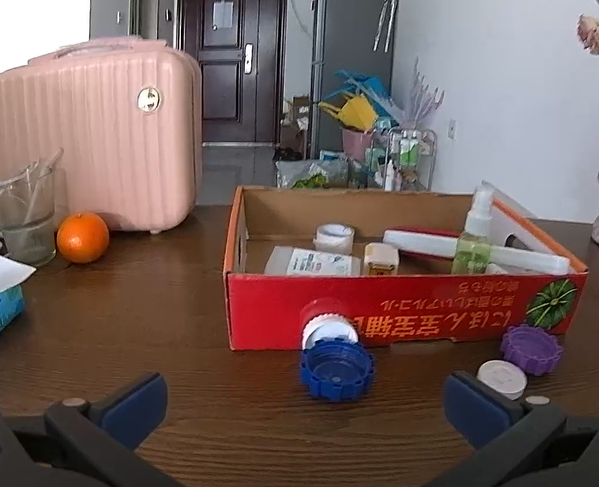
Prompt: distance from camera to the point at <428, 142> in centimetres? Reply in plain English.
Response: The estimated depth of the point at <428, 142> from the camera is 209 centimeters.

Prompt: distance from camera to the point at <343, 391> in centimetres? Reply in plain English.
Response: The estimated depth of the point at <343, 391> from the camera is 29 centimeters.

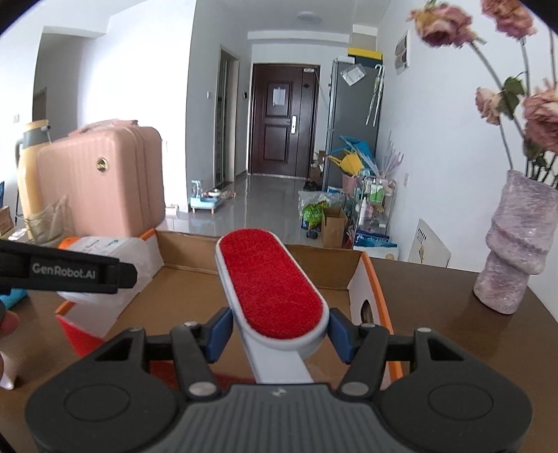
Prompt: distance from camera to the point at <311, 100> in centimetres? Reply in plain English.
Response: The estimated depth of the point at <311, 100> from the camera is 398 centimeters.

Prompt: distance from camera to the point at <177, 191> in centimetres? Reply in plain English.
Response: The estimated depth of the point at <177, 191> from the camera is 272 centimeters.

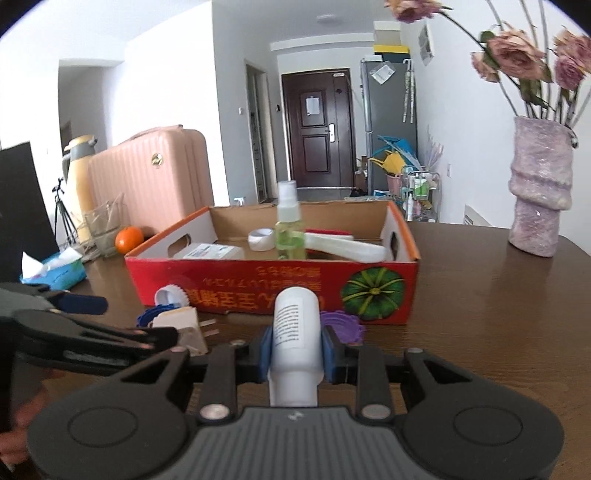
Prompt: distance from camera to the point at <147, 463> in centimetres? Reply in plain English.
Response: The estimated depth of the point at <147, 463> from the camera is 4 centimeters.

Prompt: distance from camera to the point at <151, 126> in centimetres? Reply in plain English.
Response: The estimated depth of the point at <151, 126> from the camera is 264 centimeters.

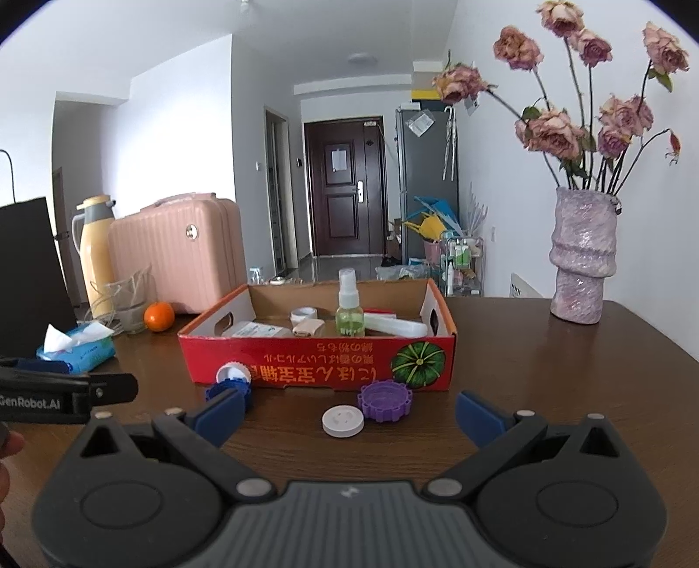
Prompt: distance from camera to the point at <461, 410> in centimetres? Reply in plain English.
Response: The estimated depth of the point at <461, 410> from the camera is 12 centimeters.

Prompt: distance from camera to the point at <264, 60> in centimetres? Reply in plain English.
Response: The estimated depth of the point at <264, 60> from the camera is 282 centimeters.

